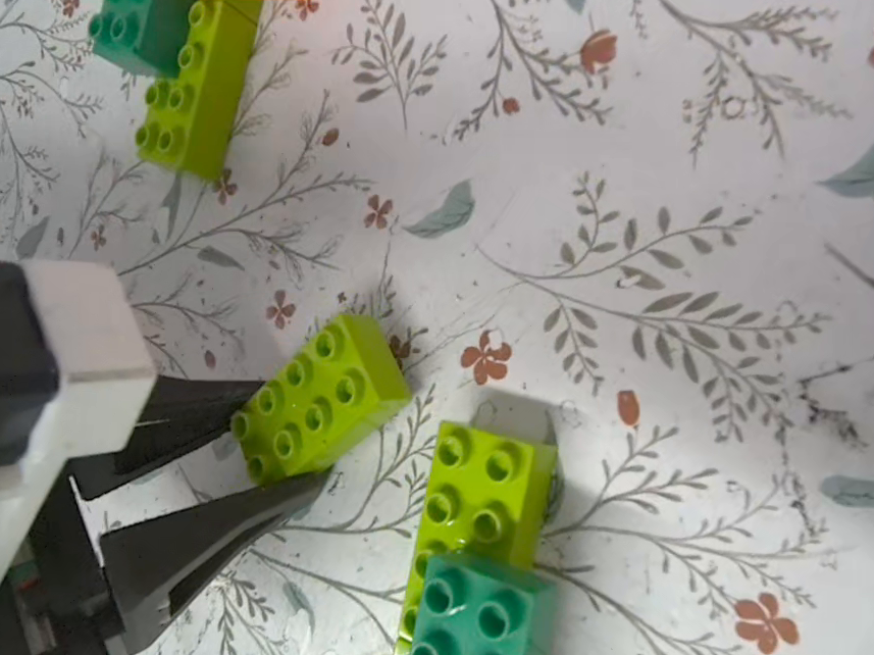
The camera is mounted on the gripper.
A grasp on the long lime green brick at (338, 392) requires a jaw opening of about 3 centimetres.
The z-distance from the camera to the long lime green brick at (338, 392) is 22 centimetres.
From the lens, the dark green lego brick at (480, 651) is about 18 centimetres away.
